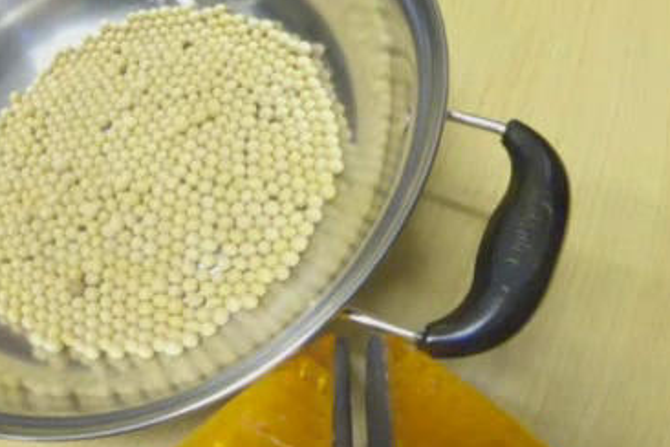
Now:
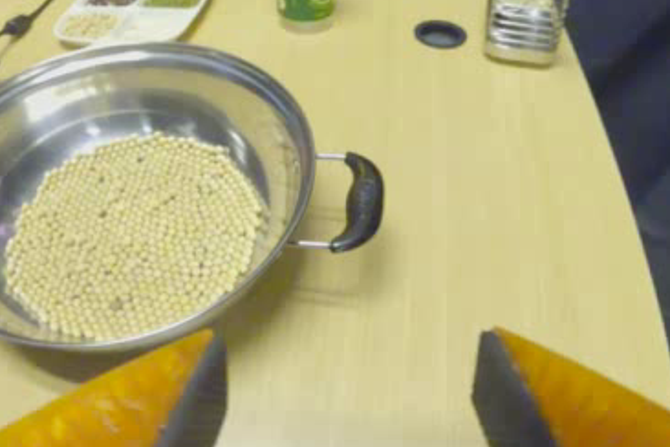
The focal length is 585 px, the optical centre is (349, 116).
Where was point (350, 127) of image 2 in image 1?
[528, 41]
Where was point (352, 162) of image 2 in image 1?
[514, 140]
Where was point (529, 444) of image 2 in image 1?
on the gripper
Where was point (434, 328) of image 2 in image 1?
out of view
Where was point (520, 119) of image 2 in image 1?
out of view
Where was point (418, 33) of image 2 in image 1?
out of view
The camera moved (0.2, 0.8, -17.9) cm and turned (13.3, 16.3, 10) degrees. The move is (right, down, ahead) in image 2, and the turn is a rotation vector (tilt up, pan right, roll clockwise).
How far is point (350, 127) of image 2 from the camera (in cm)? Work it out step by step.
In image 1: (528, 41)
Lens distortion: too large to triangulate
Depth: about 48.0 cm
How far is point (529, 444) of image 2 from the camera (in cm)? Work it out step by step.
In image 1: it moves with the camera, so can't triangulate
Depth: about 9.1 cm
